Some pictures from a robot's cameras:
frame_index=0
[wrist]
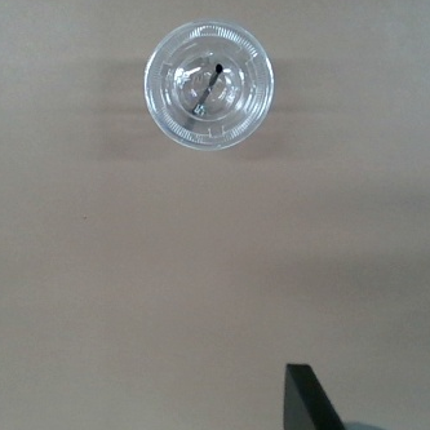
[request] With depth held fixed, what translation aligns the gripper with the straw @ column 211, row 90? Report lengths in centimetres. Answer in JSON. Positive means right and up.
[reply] {"right_cm": 4.0, "up_cm": 11.3}
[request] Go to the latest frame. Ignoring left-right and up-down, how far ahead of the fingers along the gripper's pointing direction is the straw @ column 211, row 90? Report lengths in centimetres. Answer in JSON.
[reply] {"estimate_cm": 23.5}
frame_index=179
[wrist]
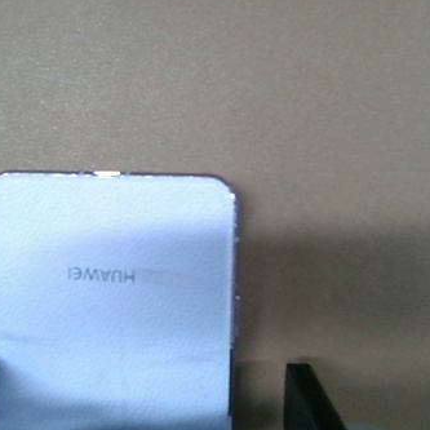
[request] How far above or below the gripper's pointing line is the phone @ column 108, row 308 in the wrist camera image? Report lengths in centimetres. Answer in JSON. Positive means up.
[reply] {"up_cm": 3.0}
